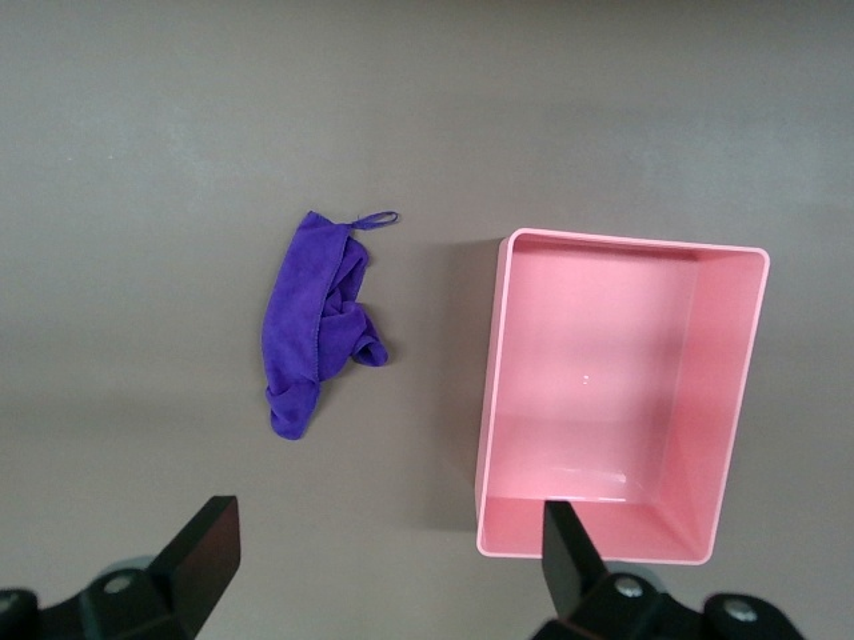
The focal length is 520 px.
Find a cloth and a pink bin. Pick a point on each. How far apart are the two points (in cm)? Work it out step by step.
Cloth: at (315, 327), depth ≈ 52.0 cm
Pink bin: at (621, 346), depth ≈ 57.3 cm
Difference in the image plane ≈ 32.8 cm
Depth difference = 57.3 − 52.0 = 5.3 cm
Total distance = √(difference in the image plane² + depth difference²) = √(32.8² + 5.3²) = 33.2 cm
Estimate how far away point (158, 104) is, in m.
0.516
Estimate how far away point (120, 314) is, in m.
0.553
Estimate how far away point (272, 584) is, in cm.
61.9
